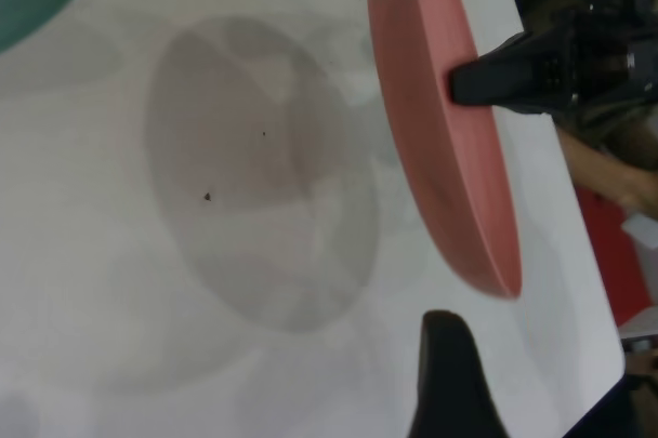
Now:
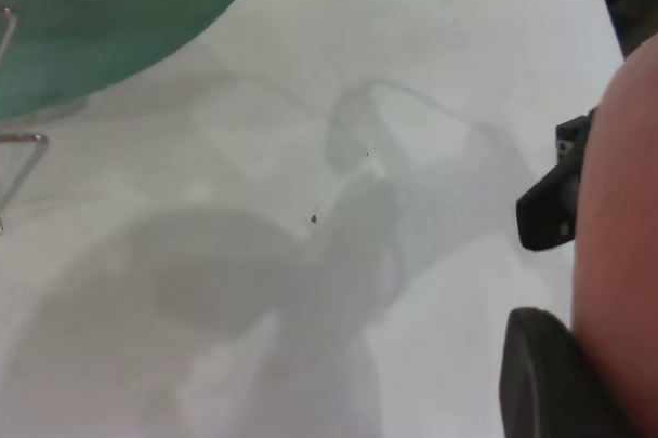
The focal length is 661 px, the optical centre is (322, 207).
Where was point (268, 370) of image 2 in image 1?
[162, 344]
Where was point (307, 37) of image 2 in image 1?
[202, 15]
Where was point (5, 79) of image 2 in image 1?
out of view
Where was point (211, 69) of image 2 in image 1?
[98, 46]
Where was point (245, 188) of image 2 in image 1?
[136, 166]
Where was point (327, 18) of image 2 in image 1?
out of view
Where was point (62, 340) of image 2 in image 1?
out of view
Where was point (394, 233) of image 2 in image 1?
[294, 208]
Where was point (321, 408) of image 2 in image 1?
[218, 379]
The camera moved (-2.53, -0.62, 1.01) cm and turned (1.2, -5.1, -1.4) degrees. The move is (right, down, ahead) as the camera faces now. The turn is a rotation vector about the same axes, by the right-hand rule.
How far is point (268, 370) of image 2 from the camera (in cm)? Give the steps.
Same point in image 1: (162, 344)
Lens distortion: small
With the camera's turn undone = (162, 344) rotated by (-1.2, 5.1, 1.4) degrees = (219, 353)
Parallax in x = 219 − 268 = -49 px
Pixels from centre = 219 − 322 = -103 px
Depth = (focal length × move right − pixels from centre × move ahead) ÷ parallax = (661 × (-2.53) − (-103) × 1.01) ÷ (-49) = (-1672.33 − (-104.03)) ÷ (-49) = -1568.3 ÷ (-49) = 32.0 cm
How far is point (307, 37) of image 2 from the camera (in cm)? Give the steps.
Same point in image 1: (202, 15)
Lens distortion: small
With the camera's turn undone = (202, 15) rotated by (-1.2, 5.1, 1.4) degrees = (267, 30)
Parallax in x = 267 − 307 = -40 px
Pixels from centre = 267 − 322 = -55 px
Depth = (focal length × move right − pixels from centre × move ahead) ÷ parallax = (661 × (-2.53) − (-55) × 1.01) ÷ (-40) = (-1672.33 − (-55.55)) ÷ (-40) = -1616.78 ÷ (-40) = 40.4 cm
